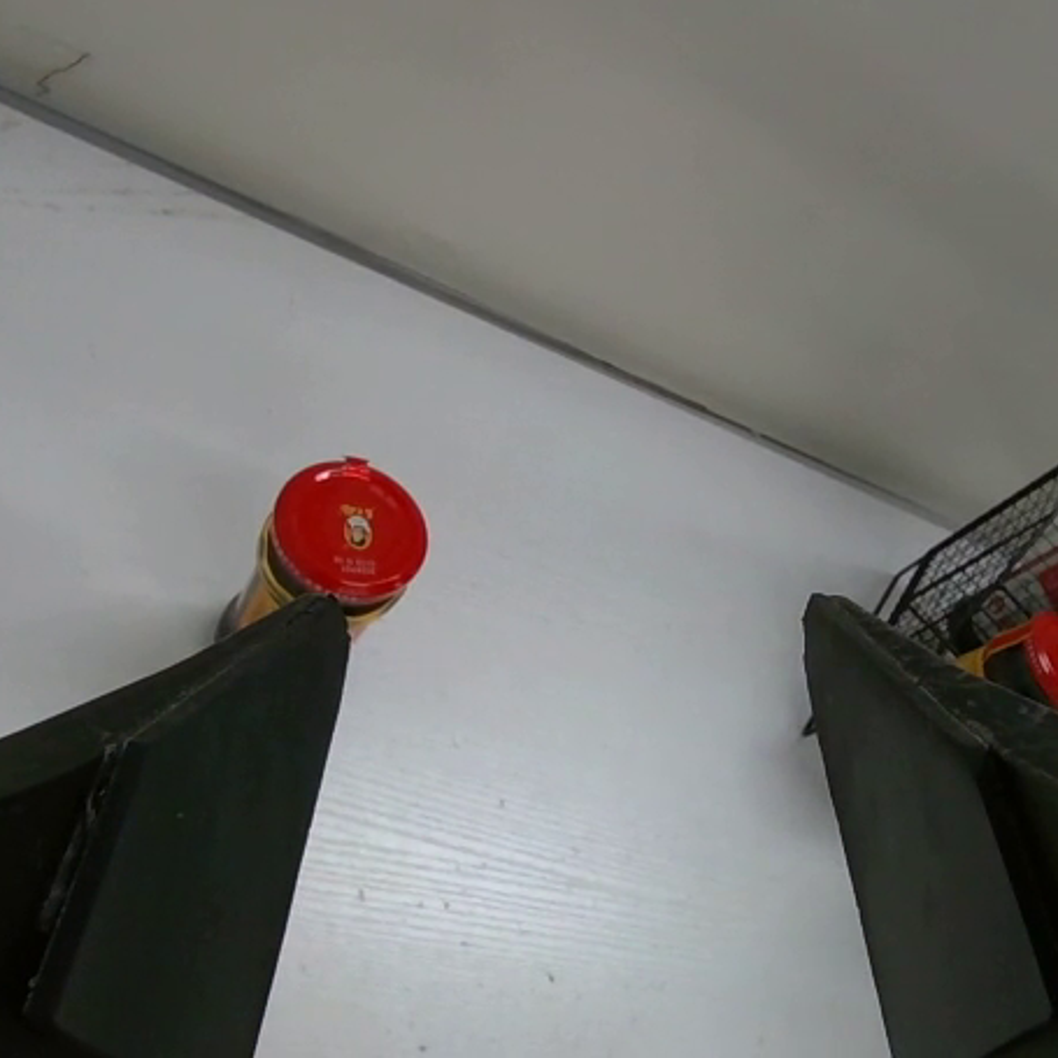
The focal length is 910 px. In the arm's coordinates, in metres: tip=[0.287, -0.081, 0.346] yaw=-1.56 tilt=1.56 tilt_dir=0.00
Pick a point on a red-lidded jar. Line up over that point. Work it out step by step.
Red-lidded jar: pixel (342, 545)
Going straight down, the gripper lands at: (197, 984)
Offset right in the picture ≈ -0.002 m
Offset up in the picture ≈ 0.139 m
Picture right, in the arm's axes = (cos(yaw), sin(yaw)) = (cos(-1.56), sin(-1.56)) = (0.011, -1.000)
Picture up, in the arm's axes = (-sin(yaw), cos(yaw)) = (1.000, 0.011)
Move = offset right × picture right + offset up × picture up = -0.002 × (0.011, -1.000) + 0.139 × (1.000, 0.011) = (0.139, 0.004) m
Target = tip + move = (0.287, -0.081) + (0.139, 0.004) = (0.426, -0.077) m
Length of the move = √(0.139² + 0.004²) = 0.139 m
Lined up already (within 0.02 m)? 0.139 ≥ 0.02, so no
